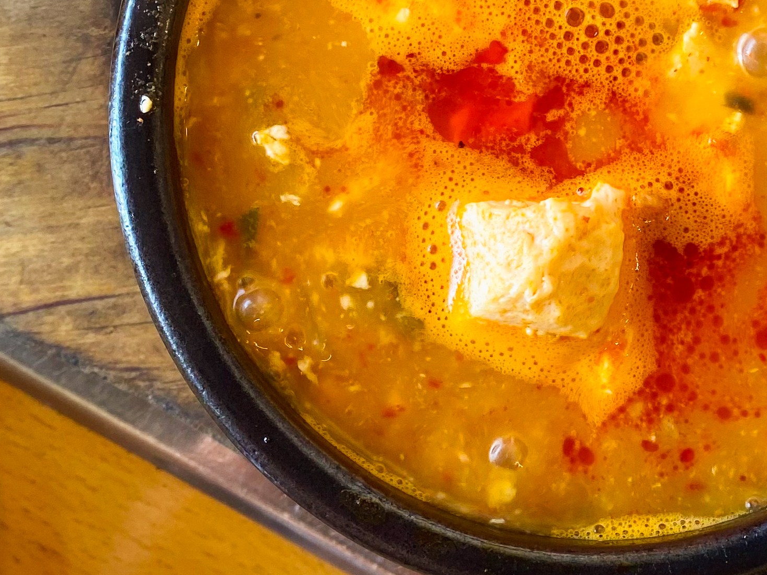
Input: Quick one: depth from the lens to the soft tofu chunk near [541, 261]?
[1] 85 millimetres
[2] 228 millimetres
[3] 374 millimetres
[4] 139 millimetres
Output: 2
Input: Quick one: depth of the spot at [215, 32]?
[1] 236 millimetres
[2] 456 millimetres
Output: 1
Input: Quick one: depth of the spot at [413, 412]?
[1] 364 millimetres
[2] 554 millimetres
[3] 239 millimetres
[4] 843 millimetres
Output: 3
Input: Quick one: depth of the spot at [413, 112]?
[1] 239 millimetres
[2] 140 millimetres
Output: 1
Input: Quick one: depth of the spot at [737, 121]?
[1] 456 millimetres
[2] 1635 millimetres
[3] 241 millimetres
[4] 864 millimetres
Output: 3
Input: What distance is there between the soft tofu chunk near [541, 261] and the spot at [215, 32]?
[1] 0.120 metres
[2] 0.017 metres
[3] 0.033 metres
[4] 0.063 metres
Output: 4
